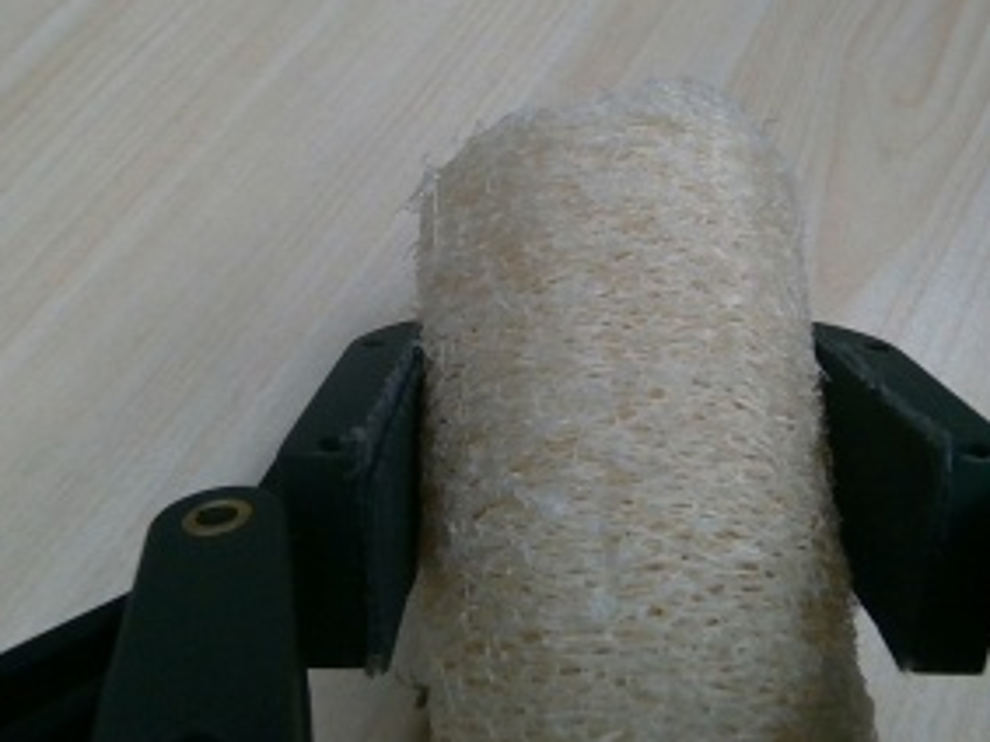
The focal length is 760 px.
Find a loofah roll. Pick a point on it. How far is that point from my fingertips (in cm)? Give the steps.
Where the fingertips would meet: pixel (614, 383), depth ≈ 11.4 cm
Loofah roll: pixel (634, 610), depth ≈ 5.9 cm
Ahead = object depth − fingertip depth = 5.9 − 11.4 = -5.5 cm
Right of the fingertips ≈ -0.3 cm
Down from the fingertips ≈ 1.4 cm
Distance = √(ahead² + right² + down²) = √((-5.5)² + (-0.3)² + 1.4²) = 5.7 cm
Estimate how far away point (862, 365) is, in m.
0.081
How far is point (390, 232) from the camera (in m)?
0.139
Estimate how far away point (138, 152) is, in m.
0.140
